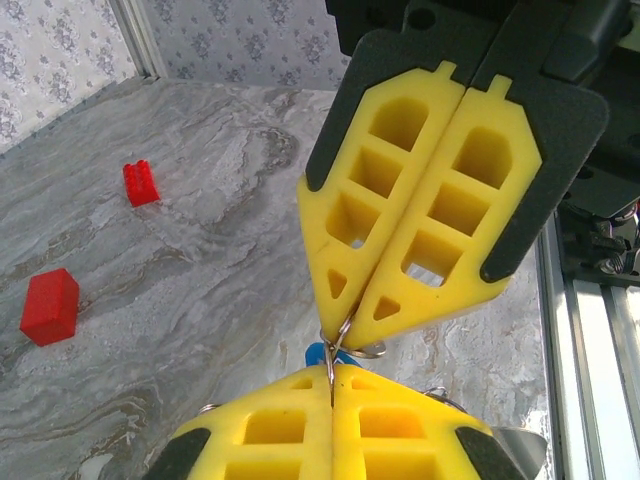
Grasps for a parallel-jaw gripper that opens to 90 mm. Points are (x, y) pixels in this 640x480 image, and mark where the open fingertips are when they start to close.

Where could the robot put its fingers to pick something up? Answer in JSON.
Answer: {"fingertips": [[120, 192], [163, 179]]}

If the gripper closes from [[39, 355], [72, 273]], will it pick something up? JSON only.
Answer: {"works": true}

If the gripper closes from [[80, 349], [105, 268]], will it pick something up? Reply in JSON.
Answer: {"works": false, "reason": "slips"}

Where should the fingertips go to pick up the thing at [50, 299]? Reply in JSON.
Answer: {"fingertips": [[36, 352], [79, 275]]}

